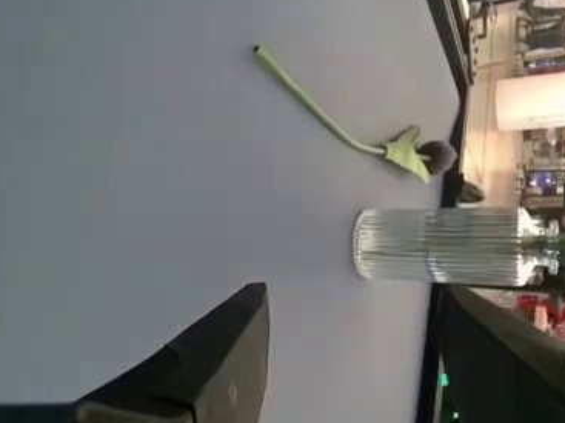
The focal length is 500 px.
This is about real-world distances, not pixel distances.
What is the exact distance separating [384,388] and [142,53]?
0.34m

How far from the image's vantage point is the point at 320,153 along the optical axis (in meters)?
0.32

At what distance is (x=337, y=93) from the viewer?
33.6 cm

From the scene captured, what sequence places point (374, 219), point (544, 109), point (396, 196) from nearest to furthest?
point (374, 219) → point (396, 196) → point (544, 109)

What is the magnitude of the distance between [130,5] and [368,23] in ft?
0.80

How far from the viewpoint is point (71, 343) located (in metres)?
0.16

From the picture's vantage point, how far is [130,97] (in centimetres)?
18.5

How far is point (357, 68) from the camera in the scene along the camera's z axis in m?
0.37

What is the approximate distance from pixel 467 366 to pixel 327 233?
0.786ft

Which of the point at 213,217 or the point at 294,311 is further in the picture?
the point at 294,311

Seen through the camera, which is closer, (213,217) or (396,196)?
(213,217)

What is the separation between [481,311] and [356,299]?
287 millimetres

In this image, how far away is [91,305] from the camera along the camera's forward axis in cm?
17.0

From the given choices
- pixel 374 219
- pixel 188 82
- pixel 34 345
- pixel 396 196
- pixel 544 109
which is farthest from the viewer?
pixel 544 109

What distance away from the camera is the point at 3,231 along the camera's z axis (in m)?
0.14

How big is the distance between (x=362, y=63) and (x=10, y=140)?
0.28 meters

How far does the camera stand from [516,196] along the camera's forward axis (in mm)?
3366

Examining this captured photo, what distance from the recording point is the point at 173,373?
0.07 meters

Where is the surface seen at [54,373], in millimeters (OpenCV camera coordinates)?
(-72, 51, 158)

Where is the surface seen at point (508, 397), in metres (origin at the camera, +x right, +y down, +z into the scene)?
(0.034, 0.028, 0.071)

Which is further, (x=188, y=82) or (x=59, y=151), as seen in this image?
(x=188, y=82)

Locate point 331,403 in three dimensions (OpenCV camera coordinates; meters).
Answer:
(0.034, 0.131, 0.333)

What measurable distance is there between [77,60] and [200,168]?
6.9 cm
